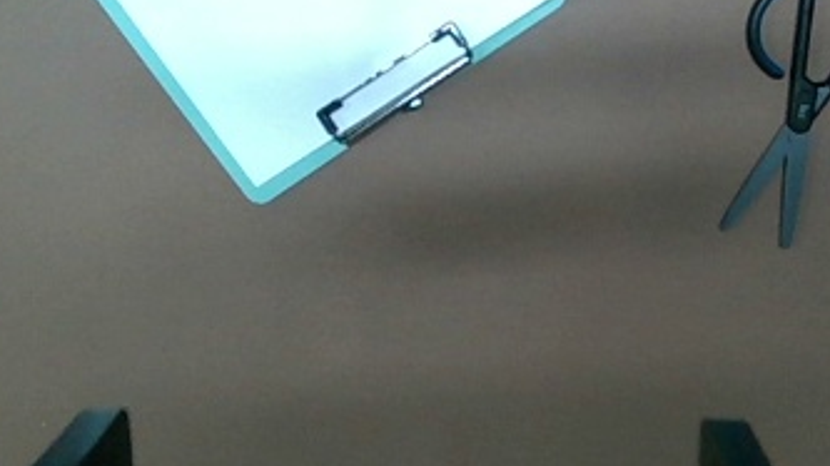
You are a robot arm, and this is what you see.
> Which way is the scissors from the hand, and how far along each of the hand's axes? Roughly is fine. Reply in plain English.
199 mm right, 13 mm up and 394 mm forward, relative to the hand.
